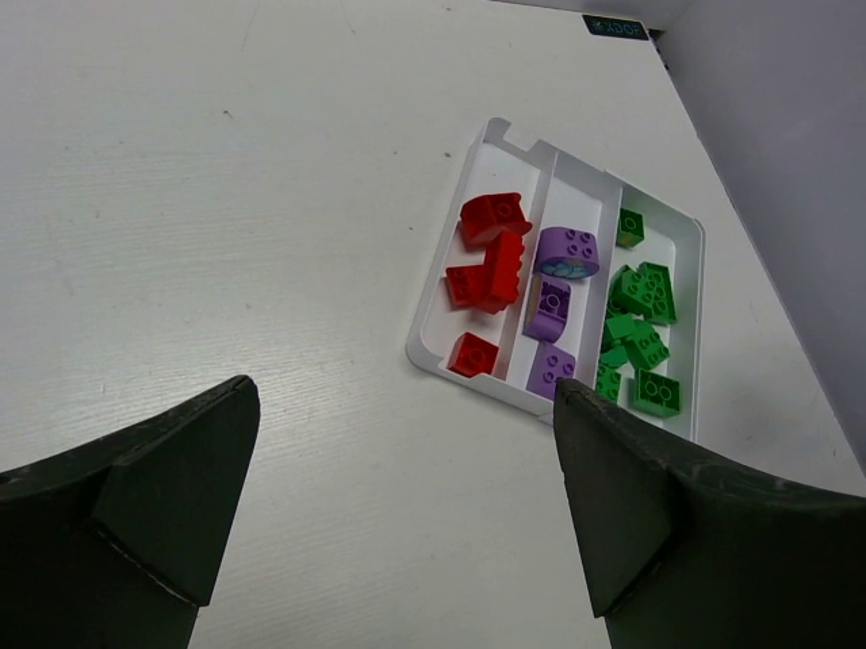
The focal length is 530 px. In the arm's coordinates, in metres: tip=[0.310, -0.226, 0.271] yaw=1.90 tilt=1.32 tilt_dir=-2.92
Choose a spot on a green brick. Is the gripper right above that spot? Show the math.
Green brick: at (647, 352)
Spot straight below the gripper: (275, 490)
Offset right in the image ≈ 0.324 m
Offset up in the image ≈ 0.137 m
Image right, in the arm's axes = (cos(yaw), sin(yaw)) = (cos(1.90), sin(1.90)) = (-0.323, 0.946)
Image up, in the arm's axes = (-sin(yaw), cos(yaw)) = (-0.946, -0.323)
Move = offset right * image right + offset up * image up = 0.324 * (-0.323, 0.946) + 0.137 * (-0.946, -0.323) = (-0.234, 0.262) m
Target = tip + move = (0.310, -0.226) + (-0.234, 0.262) = (0.076, 0.036) m
Length of the move = sqrt((-0.234)^2 + 0.262^2) = 0.351 m
Lined up (within 0.02 m)? 0.351 >= 0.02, so no
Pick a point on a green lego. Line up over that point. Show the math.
Green lego: at (654, 395)
Spot straight below the gripper: (275, 490)
Offset right in the image ≈ 0.320 m
Offset up in the image ≈ 0.093 m
Image right, in the arm's axes = (cos(yaw), sin(yaw)) = (cos(1.90), sin(1.90)) = (-0.323, 0.946)
Image up, in the arm's axes = (-sin(yaw), cos(yaw)) = (-0.946, -0.323)
Move = offset right * image right + offset up * image up = 0.320 * (-0.323, 0.946) + 0.093 * (-0.946, -0.323) = (-0.191, 0.273) m
Target = tip + move = (0.310, -0.226) + (-0.191, 0.273) = (0.119, 0.047) m
Length of the move = sqrt((-0.191)^2 + 0.273^2) = 0.333 m
Lined up already (within 0.02 m)? 0.333 >= 0.02, so no
